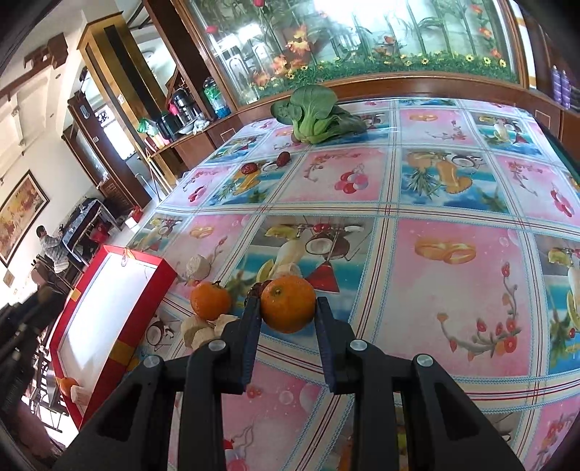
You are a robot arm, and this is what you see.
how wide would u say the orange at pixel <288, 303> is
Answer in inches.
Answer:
1.1 inches
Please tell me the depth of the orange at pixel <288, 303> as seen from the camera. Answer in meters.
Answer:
0.107 meters
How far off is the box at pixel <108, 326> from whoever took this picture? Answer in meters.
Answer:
0.221 meters
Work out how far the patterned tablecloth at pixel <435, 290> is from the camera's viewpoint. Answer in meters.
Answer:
0.128 meters
